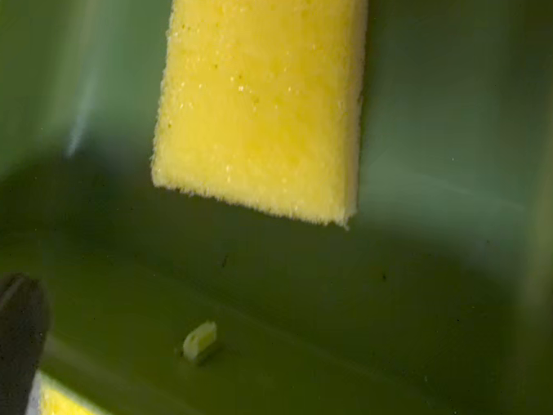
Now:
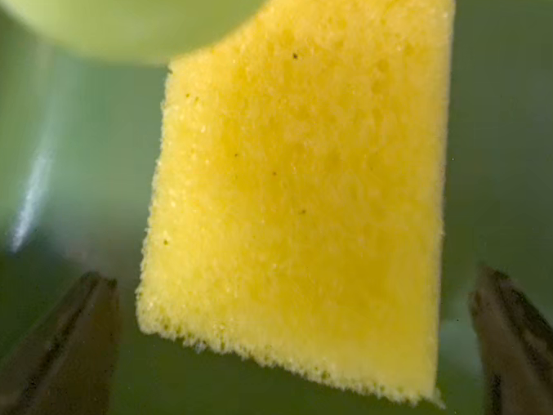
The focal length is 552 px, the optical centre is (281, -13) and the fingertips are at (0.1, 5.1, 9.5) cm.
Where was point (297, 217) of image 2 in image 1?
[253, 104]
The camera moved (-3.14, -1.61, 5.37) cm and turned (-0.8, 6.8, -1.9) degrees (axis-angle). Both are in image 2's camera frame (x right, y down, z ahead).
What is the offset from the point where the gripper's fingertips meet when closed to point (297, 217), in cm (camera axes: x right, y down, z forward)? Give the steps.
Match in image 1: (253, 104)
Lens distortion: small
With the camera's turn undone = (253, 104) rotated by (0.8, -6.8, 1.9) degrees = (183, 95)
Parallax in y = 95 - 217 = -122 px
Pixels from centre = 95 - (-13) = 108 px
Depth = (focal length × move down - pixels from centre × move ahead) / parallax = (552 × (-1.61) - 108 × 5.37) / (-122) = (-888.72 - 579.96) / (-122) = -1468.68 / (-122) = 12.0 cm
Right of the camera ≈ 0.3 cm
Down from the camera ≈ 4.7 cm
Offset = (right, down, depth) - fingertips = (0.3, 4.7, 12.0) - (0.1, 5.1, 9.5) = (0.2, -0.4, 2.5) cm
Is that point where the fingertips would close? no
